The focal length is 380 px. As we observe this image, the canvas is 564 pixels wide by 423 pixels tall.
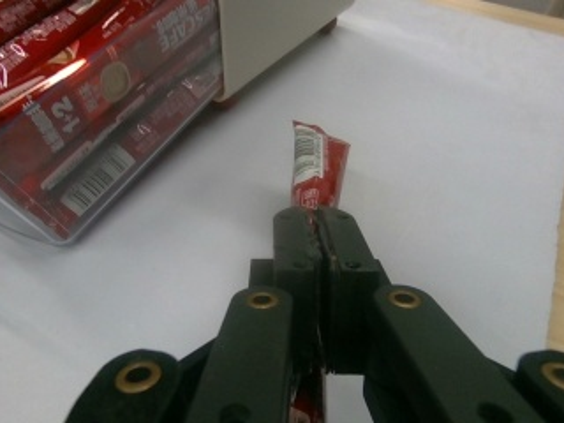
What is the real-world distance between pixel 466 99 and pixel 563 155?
64mm

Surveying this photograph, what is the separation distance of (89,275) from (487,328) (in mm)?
160

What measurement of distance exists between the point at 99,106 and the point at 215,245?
0.234 ft

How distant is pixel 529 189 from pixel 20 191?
0.228m

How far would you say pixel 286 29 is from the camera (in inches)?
8.73

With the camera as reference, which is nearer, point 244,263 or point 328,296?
point 328,296

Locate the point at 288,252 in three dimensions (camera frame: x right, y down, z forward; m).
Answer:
(0.001, 0.009, 0.084)

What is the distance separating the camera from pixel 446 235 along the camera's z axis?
177mm

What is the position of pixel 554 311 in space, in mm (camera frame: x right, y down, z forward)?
(117, 43, 166)

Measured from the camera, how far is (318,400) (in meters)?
0.079

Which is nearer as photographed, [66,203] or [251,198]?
[66,203]

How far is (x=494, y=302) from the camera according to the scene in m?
0.158

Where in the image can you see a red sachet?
(318, 168)

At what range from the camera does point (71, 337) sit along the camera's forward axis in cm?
13.8

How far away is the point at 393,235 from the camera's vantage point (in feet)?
0.577

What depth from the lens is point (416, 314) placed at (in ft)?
0.218

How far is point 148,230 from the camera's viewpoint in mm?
169

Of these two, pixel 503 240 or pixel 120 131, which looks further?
pixel 503 240
